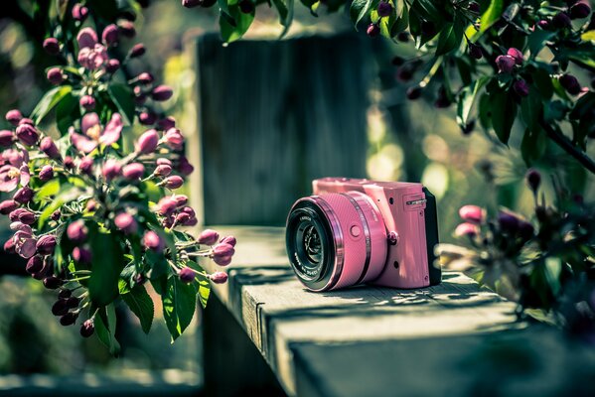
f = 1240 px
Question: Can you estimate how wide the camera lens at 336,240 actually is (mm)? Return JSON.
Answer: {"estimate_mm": 57}

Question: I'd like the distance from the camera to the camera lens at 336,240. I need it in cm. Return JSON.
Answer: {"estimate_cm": 73.9}

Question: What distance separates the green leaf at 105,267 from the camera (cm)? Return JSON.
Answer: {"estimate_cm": 63.4}

